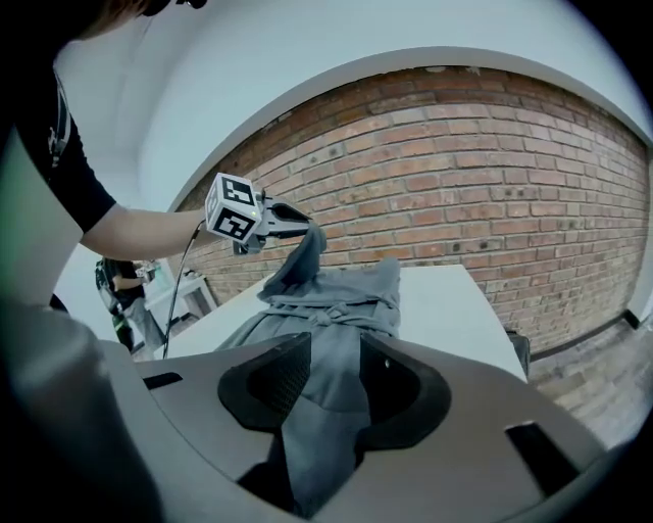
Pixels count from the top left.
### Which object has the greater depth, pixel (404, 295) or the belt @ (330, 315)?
Pixel (404, 295).

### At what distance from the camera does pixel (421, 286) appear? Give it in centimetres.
36.4 centimetres.

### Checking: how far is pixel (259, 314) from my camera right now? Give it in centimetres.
33.8 centimetres.

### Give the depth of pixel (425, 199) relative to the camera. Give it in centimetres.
45.6 centimetres.

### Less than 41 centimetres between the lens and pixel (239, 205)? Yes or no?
Yes.

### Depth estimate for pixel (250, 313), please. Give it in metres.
0.420 metres.

